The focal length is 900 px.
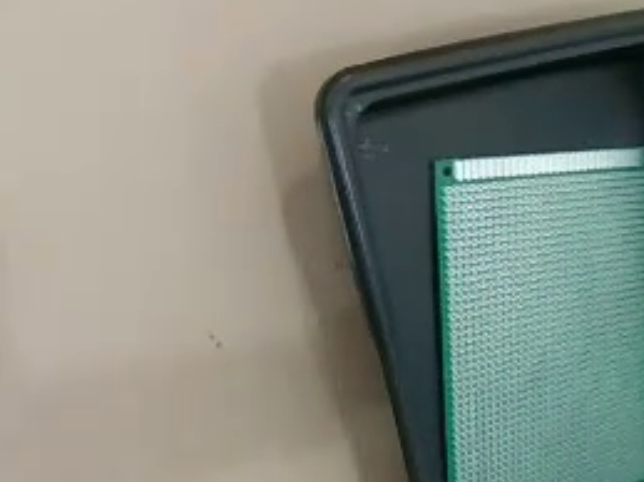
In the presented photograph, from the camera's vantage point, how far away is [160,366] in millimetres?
211

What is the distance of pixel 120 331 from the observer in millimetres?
206

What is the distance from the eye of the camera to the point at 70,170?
198mm

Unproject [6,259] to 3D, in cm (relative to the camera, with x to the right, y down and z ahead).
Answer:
(-7.1, 0.3, 19.4)

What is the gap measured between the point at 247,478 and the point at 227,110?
91 mm

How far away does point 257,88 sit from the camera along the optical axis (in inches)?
8.39

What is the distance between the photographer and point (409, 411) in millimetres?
205

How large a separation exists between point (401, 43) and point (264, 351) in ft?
0.279

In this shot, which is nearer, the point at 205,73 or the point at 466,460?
the point at 205,73

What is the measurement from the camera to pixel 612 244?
25.9 centimetres

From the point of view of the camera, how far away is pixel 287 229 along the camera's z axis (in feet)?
0.721

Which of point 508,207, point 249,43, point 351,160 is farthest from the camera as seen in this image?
point 508,207

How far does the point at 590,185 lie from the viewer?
0.253 meters

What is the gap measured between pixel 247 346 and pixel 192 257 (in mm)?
26

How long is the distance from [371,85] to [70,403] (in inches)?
3.91

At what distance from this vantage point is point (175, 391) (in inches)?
8.38

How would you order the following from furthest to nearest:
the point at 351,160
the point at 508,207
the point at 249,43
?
the point at 508,207, the point at 249,43, the point at 351,160

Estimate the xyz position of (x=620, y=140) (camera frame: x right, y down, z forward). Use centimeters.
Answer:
(8.7, -3.1, 25.6)

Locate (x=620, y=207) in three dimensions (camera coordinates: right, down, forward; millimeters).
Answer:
(89, -11, 259)

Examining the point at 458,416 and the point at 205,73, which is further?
the point at 458,416

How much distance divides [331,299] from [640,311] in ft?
0.343

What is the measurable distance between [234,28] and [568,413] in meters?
0.149

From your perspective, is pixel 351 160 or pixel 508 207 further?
pixel 508 207
